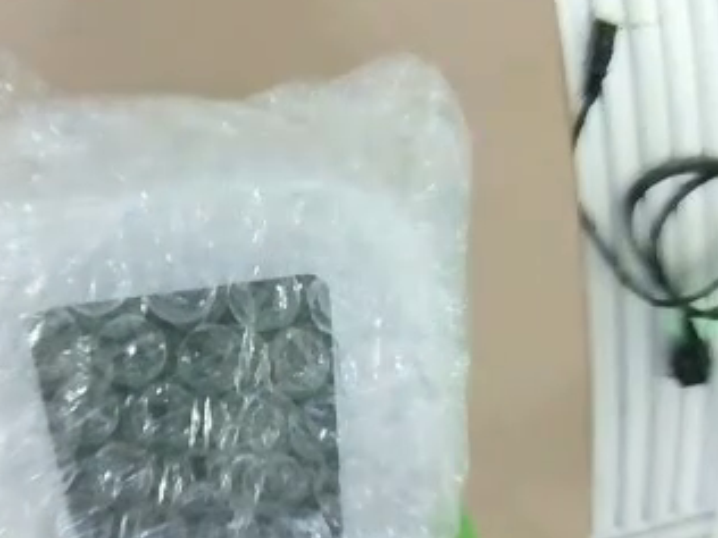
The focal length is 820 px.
From the look of it, the spot at (x=191, y=400) is 10.2 cm from the camera.
The spot at (x=571, y=391) appears at a camera distance of 53.9 cm.
Straight-line distance, the spot at (x=644, y=414) to the spot at (x=330, y=73): 44.4 cm.
Measured from the camera, the farther of the spot at (x=55, y=200) and the spot at (x=330, y=73) is the spot at (x=330, y=73).
